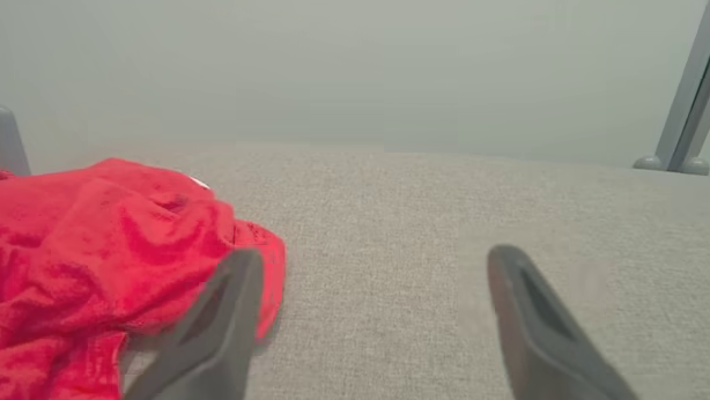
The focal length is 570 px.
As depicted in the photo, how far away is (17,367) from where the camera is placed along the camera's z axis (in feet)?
0.71

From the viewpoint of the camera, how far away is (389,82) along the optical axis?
0.78 metres

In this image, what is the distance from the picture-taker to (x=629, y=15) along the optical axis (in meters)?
0.72

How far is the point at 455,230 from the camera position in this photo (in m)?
0.35

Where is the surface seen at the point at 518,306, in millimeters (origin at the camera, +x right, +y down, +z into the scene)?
(25, 16, 85)

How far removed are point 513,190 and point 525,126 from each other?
1.383ft

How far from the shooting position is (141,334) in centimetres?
25.8

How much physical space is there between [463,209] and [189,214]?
0.18 m

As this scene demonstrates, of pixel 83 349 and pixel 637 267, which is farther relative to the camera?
pixel 637 267

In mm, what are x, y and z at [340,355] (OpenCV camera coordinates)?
(-7, 70, 251)

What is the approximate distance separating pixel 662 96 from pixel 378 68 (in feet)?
1.30

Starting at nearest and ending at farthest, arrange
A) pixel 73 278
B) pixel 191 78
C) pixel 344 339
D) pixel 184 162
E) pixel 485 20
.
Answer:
pixel 73 278 → pixel 344 339 → pixel 184 162 → pixel 485 20 → pixel 191 78

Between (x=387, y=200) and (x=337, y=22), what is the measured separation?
0.44 meters

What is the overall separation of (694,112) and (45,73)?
0.92 m

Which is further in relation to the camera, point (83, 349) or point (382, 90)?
point (382, 90)

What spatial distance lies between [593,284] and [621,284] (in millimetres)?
16

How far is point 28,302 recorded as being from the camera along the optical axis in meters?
0.22

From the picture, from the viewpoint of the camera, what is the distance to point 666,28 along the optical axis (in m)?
0.72

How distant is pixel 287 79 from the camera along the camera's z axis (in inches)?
31.10

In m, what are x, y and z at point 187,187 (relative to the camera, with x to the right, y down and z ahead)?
(-0.098, -0.007, 0.337)

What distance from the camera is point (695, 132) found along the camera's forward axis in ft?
2.61

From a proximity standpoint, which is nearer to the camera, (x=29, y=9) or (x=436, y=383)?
(x=436, y=383)

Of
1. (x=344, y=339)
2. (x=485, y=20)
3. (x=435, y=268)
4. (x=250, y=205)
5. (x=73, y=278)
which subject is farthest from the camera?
(x=485, y=20)
